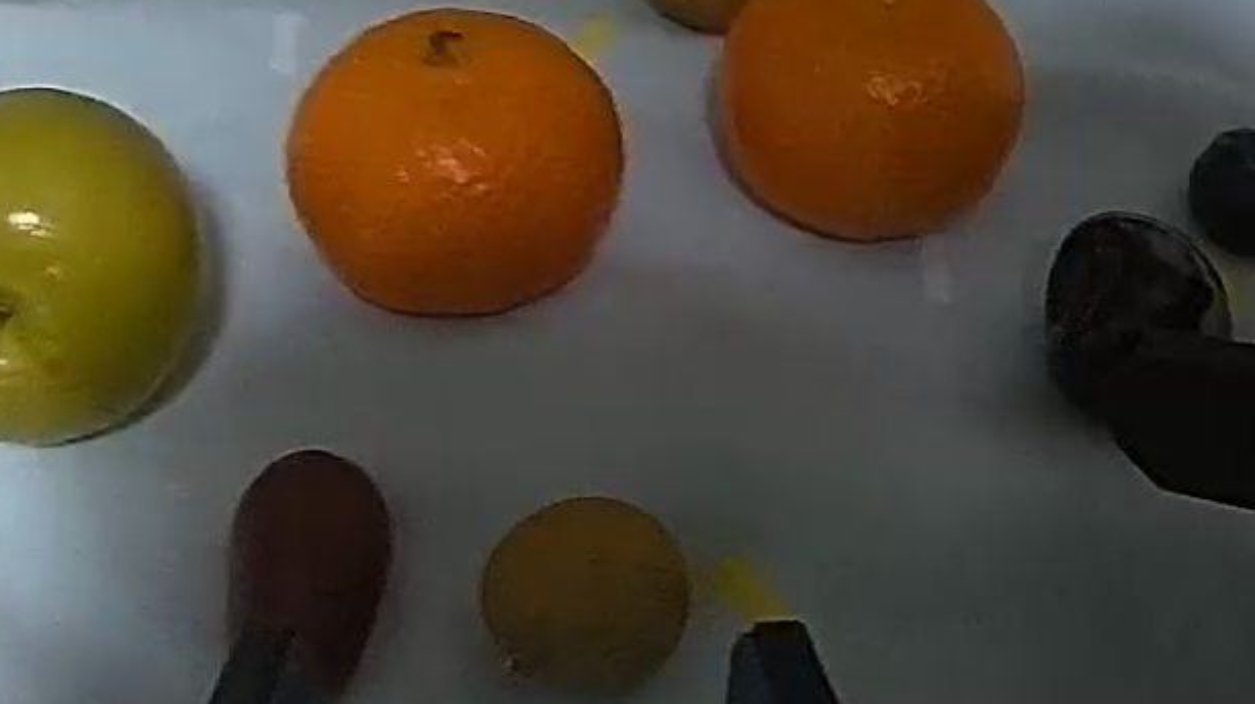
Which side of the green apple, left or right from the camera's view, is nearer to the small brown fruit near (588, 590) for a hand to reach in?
Right.
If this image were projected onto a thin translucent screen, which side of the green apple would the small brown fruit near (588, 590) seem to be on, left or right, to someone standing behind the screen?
Left.
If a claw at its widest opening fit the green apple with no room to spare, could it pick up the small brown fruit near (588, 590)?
Yes.
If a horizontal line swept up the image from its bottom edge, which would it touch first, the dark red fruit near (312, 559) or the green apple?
The dark red fruit.
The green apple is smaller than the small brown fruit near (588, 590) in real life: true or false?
False.
